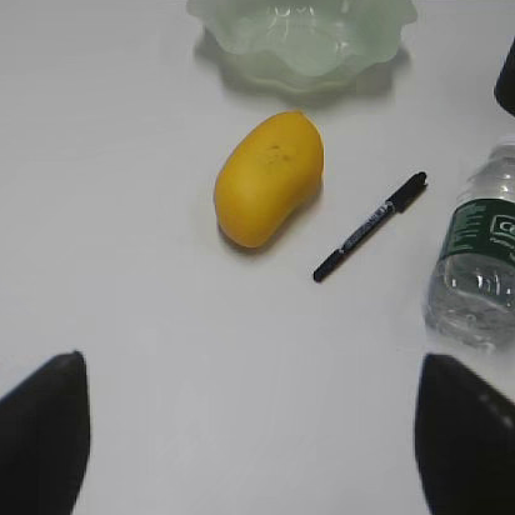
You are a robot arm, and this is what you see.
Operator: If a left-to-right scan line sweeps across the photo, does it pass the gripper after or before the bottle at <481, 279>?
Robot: Before
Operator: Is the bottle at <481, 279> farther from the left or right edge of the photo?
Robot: Left
